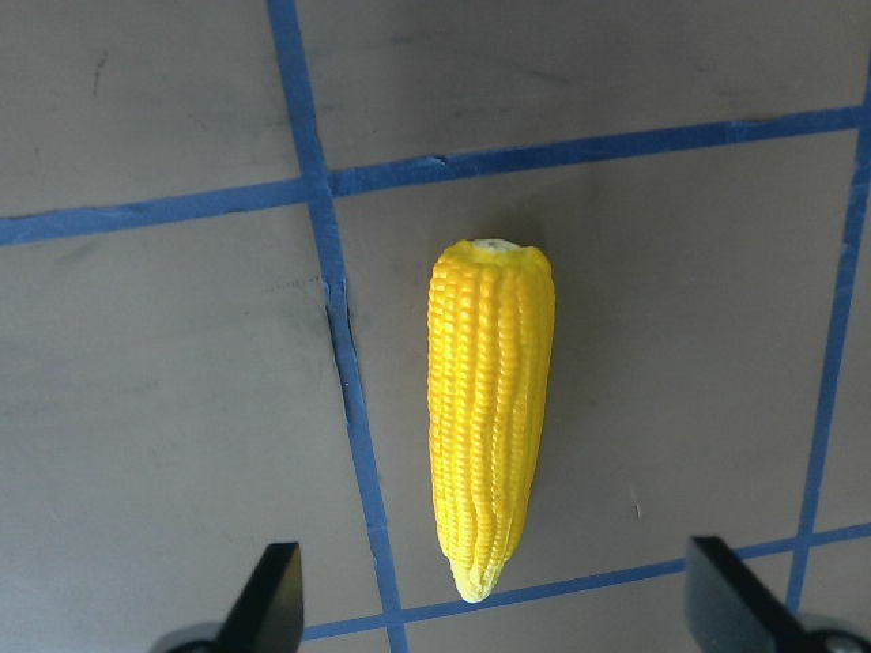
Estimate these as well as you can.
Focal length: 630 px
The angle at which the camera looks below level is 66°.
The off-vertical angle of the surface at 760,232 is 90°.
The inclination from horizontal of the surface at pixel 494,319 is 8°.
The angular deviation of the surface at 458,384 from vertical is 54°.
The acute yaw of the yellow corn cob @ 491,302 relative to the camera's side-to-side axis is 89°.
